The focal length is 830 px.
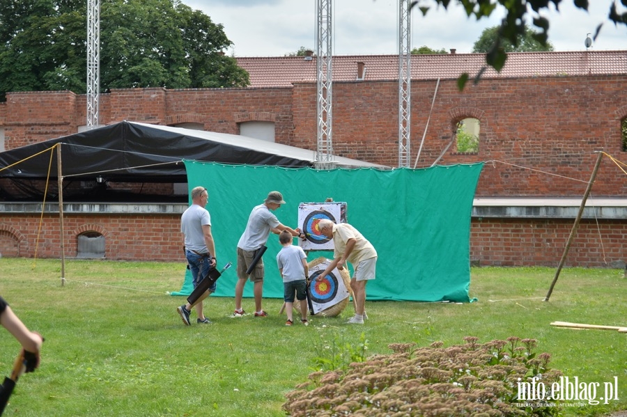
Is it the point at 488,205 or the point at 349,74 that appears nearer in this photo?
the point at 488,205

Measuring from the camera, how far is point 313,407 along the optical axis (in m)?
4.84

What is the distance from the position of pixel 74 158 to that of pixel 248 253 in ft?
33.8

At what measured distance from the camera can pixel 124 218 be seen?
21.4 metres

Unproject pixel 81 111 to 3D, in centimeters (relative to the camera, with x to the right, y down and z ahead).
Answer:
(-895, -377, 3206)

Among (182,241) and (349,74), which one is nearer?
(182,241)

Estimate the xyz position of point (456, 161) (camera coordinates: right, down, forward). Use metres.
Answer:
(4.94, -1.63, 28.61)

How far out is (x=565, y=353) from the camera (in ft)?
28.1

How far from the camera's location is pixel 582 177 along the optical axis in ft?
89.7

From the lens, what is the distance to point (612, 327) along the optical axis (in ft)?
33.3

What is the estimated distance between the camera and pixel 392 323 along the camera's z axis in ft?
35.8

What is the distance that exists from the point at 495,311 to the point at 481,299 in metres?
1.66

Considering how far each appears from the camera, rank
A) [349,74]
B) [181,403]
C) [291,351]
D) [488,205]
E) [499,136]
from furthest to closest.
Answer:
[349,74], [499,136], [488,205], [291,351], [181,403]

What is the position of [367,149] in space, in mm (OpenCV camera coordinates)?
(1877, -2058, 28844)

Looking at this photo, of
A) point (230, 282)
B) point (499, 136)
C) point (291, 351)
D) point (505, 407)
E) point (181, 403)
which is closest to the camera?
point (505, 407)

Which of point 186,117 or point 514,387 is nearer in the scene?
point 514,387

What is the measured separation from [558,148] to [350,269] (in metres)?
15.8

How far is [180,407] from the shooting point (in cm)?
660

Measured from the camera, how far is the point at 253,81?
45.7 m

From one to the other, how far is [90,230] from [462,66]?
81.3 feet

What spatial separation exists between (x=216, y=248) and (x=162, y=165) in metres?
6.82

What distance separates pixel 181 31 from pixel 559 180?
20.2 m

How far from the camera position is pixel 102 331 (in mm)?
10188
